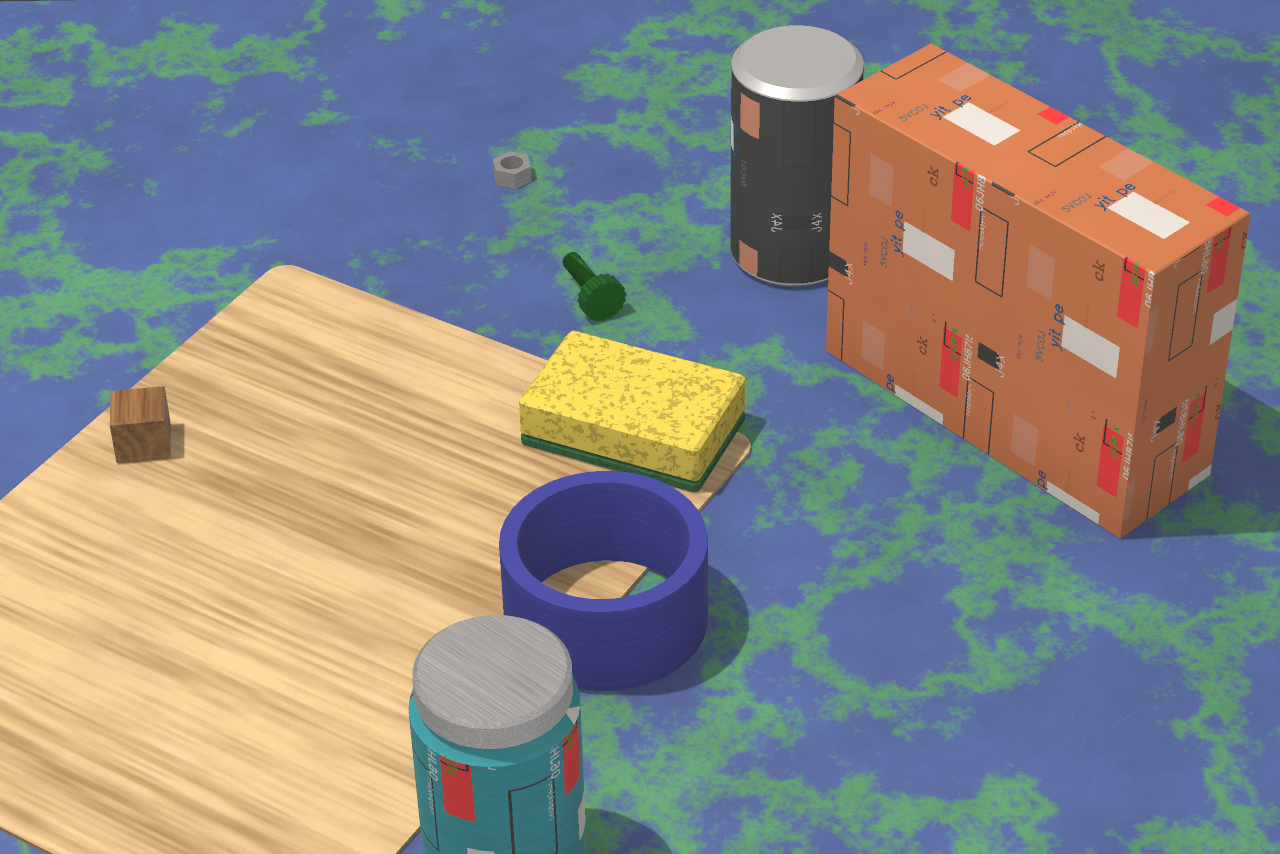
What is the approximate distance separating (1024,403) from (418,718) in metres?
0.367

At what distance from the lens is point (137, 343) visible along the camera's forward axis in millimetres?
1411

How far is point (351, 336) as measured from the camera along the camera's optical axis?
140.9 centimetres

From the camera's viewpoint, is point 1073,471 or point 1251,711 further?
point 1073,471

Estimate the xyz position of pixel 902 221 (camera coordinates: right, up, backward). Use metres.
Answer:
(0.123, 0.097, -1.302)

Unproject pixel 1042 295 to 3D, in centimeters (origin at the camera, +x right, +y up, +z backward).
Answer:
(18.1, 5.9, -125.0)

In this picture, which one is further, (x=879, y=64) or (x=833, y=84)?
(x=879, y=64)

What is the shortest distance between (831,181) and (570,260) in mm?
142

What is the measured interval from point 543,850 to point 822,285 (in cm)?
44.0

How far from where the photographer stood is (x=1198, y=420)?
50.52 inches

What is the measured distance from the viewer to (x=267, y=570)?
4.189 feet

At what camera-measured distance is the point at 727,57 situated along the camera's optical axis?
63.26 inches

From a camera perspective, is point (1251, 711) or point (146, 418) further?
point (146, 418)

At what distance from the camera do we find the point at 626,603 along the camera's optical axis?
46.73 inches

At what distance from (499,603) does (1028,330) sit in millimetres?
272

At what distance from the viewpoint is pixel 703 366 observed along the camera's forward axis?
1.341 metres

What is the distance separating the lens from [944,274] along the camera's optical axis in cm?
129.6

